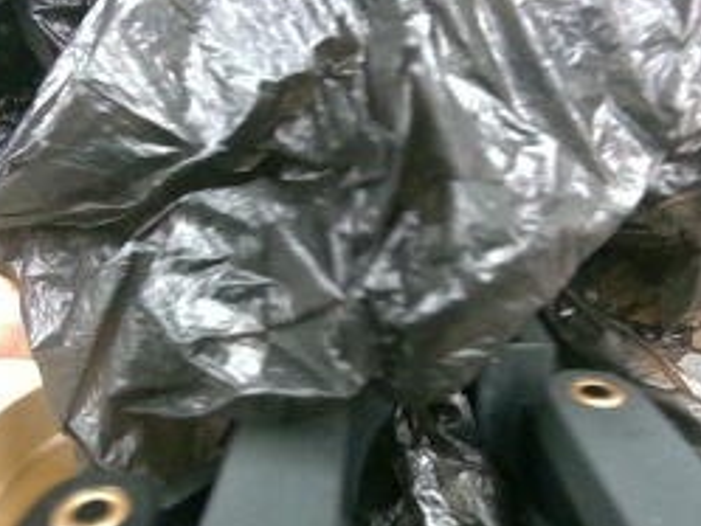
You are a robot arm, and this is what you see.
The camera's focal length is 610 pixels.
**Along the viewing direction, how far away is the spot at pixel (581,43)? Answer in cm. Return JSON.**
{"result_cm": 6.8}

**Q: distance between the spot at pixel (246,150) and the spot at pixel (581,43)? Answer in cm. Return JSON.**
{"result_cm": 3.9}

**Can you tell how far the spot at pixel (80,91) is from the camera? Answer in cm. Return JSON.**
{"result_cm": 6.5}

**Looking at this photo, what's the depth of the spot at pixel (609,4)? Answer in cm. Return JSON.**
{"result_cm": 6.9}

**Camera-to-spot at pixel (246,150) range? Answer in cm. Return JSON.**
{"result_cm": 6.7}

